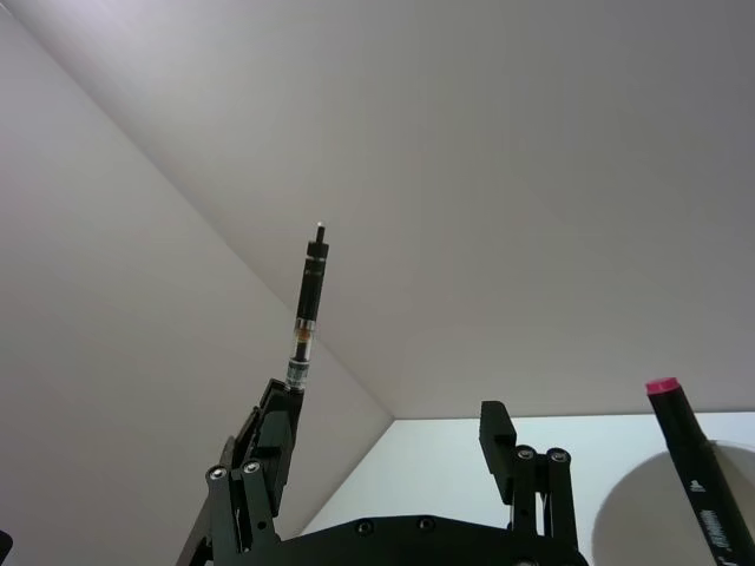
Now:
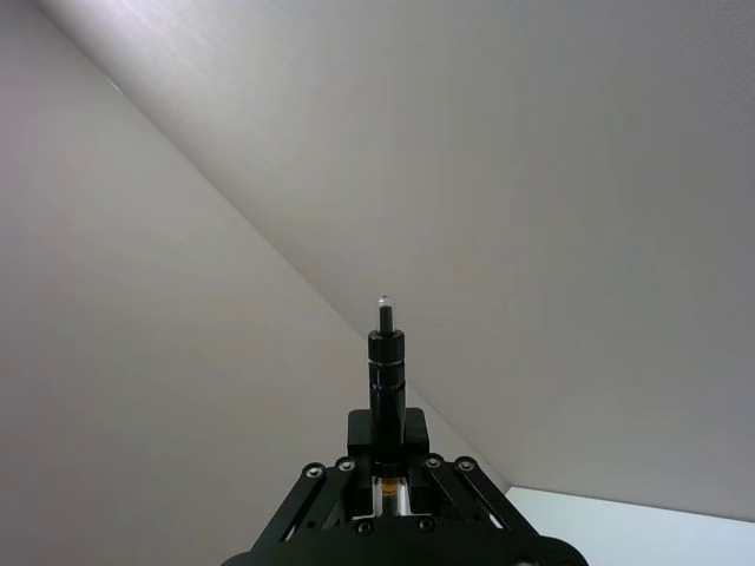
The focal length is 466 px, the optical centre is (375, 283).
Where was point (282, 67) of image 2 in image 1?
[221, 43]
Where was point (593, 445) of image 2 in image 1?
[458, 373]
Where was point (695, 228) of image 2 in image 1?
[515, 206]
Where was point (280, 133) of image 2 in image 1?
[211, 98]
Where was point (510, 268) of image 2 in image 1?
[400, 229]
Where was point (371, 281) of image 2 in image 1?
[286, 237]
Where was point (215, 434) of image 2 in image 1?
[131, 374]
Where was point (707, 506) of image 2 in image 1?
[529, 411]
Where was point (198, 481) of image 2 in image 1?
[114, 416]
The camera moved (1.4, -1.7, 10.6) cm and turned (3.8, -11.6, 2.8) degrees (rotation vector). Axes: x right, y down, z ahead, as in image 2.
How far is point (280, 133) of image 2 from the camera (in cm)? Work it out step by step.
Match in image 1: (211, 98)
Lens distortion: small
Corrected for the turn = (211, 98) rotated by (-3.8, 11.6, -2.8) degrees = (306, 146)
Shift in x = 306 - 280 = 26 px
Pixels from centre = 306 - 375 = -69 px
Depth = (focal length × move right - pixels from centre × move ahead) / shift = (466 × 1.4 - (-69) × 10.6) / 26 = (652.4 - (-731.4)) / 26 = 1383.8 / 26 = 53.2 cm
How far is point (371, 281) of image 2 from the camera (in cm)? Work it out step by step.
Match in image 1: (286, 237)
Lens distortion: small
Corrected for the turn = (286, 237) rotated by (-3.8, 11.6, -2.8) degrees = (380, 271)
Shift in y = 271 - 281 = -10 px
Pixels from centre = 271 - 283 = -12 px
Depth = (focal length × move down - pixels from centre × move ahead) / shift = (466 × (-1.7) - (-12) × 10.6) / (-10) = (-792.2 - (-127.2)) / (-10) = -665 / (-10) = 66.5 cm
